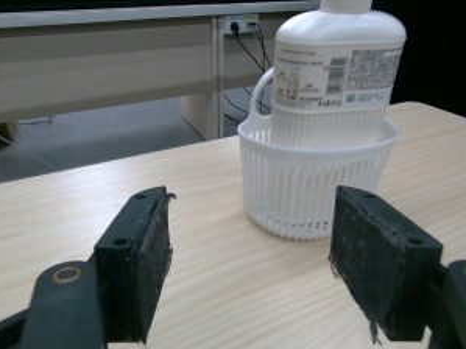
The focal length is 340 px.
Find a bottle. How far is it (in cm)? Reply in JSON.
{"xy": [340, 42], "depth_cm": 23.8}
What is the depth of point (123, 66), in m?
1.454
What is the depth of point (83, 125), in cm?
214.1
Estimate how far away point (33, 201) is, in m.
0.369
